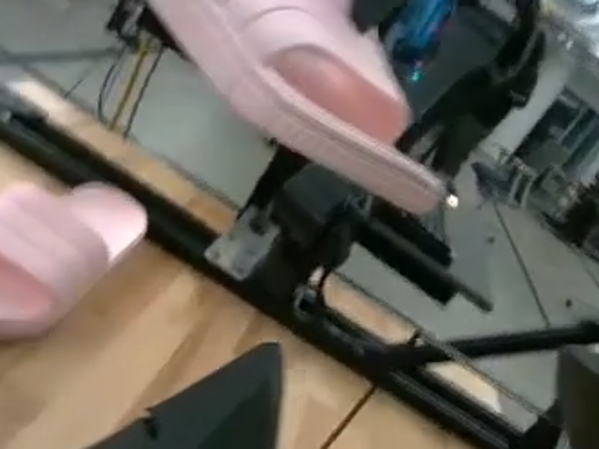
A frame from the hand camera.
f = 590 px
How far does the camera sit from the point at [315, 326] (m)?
Approximately 0.638 m.
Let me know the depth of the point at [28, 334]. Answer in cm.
Roughly 43.8 cm.
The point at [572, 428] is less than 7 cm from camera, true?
no
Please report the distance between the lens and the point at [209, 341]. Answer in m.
The depth is 0.552 m.
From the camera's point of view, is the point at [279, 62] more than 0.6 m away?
no
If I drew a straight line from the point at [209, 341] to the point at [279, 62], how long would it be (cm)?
The distance is about 35.6 cm.
